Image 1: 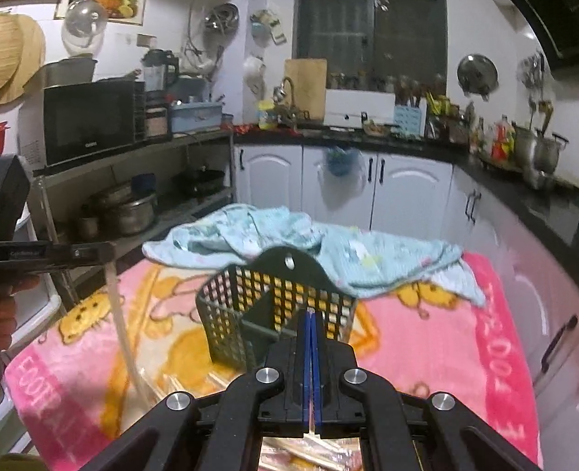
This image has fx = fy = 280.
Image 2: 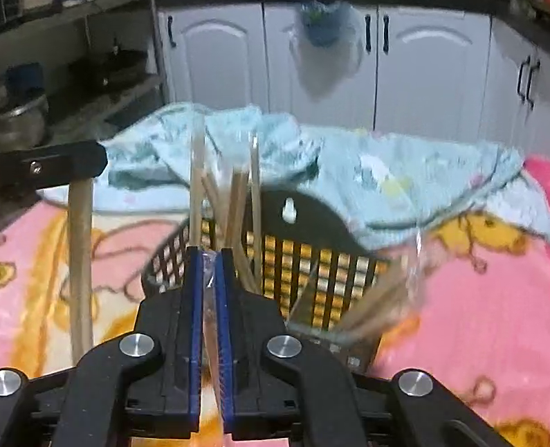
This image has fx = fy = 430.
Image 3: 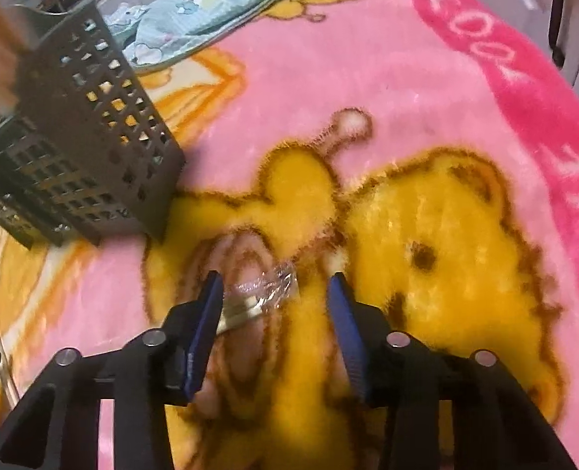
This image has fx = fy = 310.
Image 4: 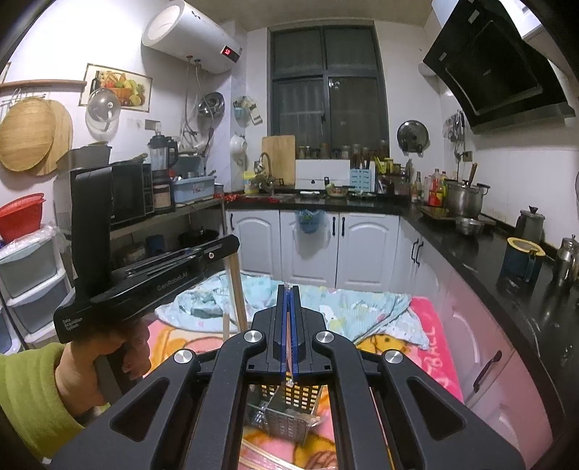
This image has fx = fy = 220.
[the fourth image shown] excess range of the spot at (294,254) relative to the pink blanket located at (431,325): 111.2 cm
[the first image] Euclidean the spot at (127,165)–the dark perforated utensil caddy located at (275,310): 137.8 cm
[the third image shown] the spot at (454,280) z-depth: 11.4 cm
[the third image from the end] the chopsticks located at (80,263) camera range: 18.1 cm
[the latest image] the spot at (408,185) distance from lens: 159.9 cm
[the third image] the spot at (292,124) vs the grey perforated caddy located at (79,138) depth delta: 7.3 cm
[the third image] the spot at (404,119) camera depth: 15.5 cm
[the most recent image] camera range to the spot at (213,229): 168.4 cm
